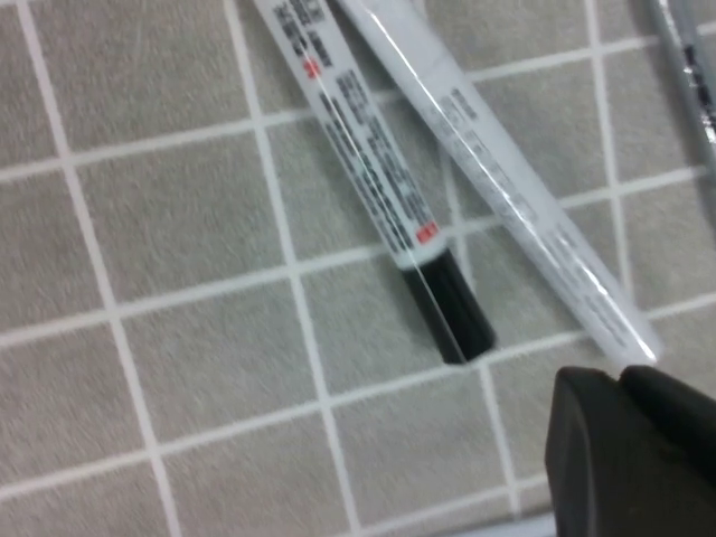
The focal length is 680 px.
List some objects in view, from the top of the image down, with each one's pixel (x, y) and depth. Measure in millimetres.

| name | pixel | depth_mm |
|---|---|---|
| gray metallic pen | [675, 20] | 188 |
| white marker pen | [307, 34] | 161 |
| white marker pen | [420, 63] | 168 |

